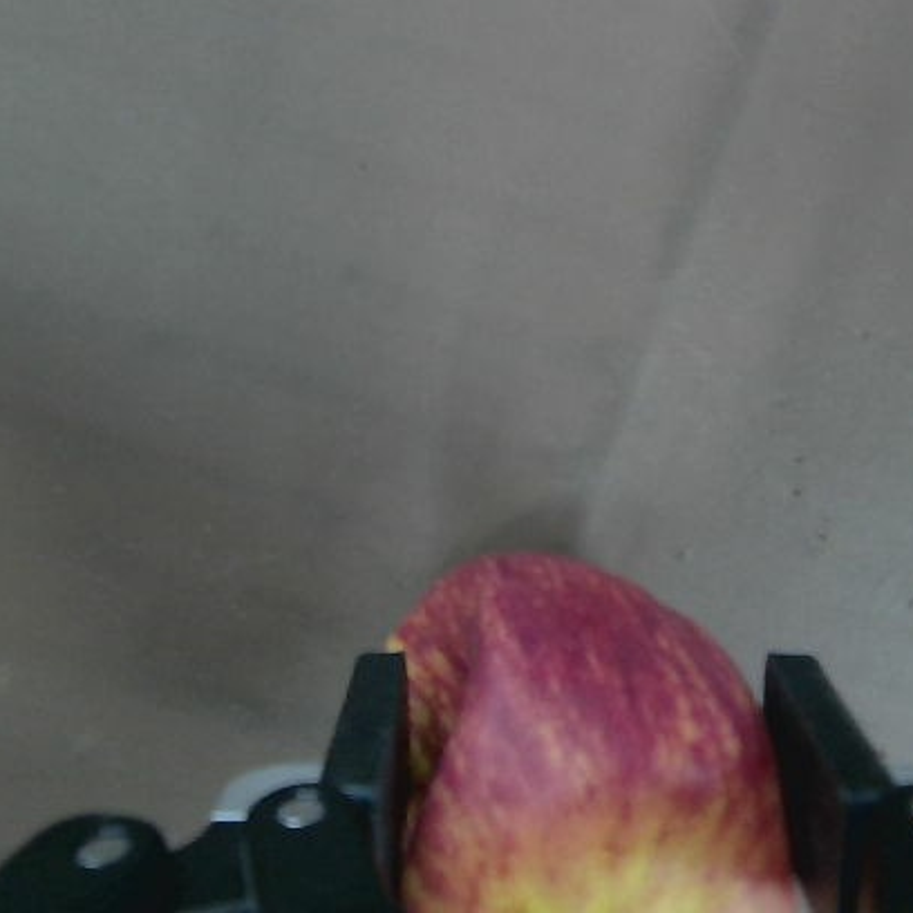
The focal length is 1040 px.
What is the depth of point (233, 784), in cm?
16.7
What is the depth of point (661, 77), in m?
0.168
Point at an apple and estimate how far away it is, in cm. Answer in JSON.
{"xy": [596, 777], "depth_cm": 11.8}
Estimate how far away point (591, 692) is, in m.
0.124
